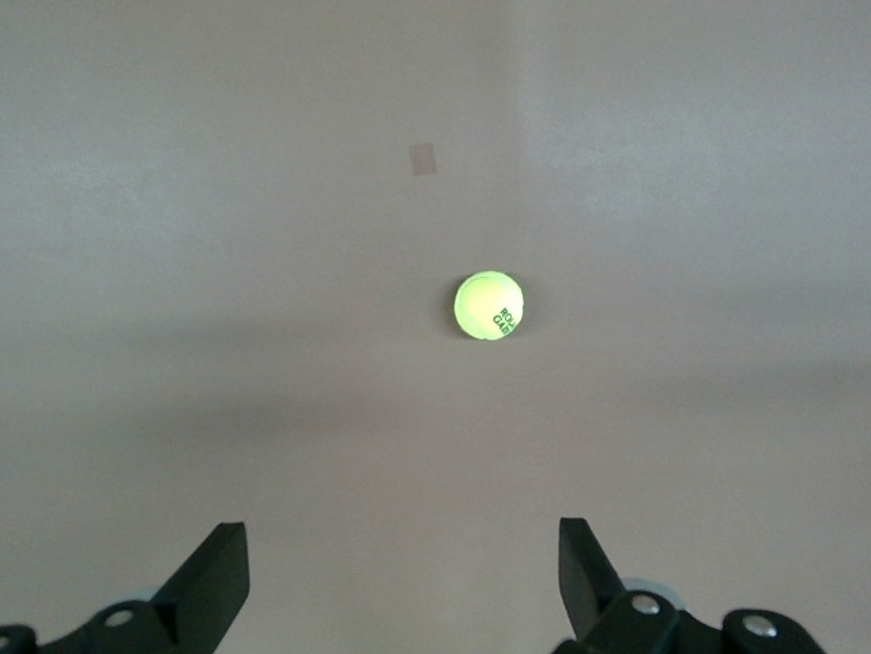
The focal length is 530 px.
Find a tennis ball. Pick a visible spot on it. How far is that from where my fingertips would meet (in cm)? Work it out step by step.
Where the fingertips would meet: pixel (406, 532), depth ~ 16.4 cm
Tennis ball: pixel (487, 305), depth ~ 51.1 cm
Forward = object depth - fingertip depth = 51.1 - 16.4 = 34.7 cm
Right of the fingertips ~ 5.7 cm
Down from the fingertips ~ -8.8 cm
Distance = sqrt(forward**2 + right**2 + down**2) = sqrt(34.7**2 + 5.7**2 + (-8.8)**2) = 36.2 cm
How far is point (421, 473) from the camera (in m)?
0.585
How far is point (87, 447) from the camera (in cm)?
57.1
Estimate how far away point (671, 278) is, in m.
0.545
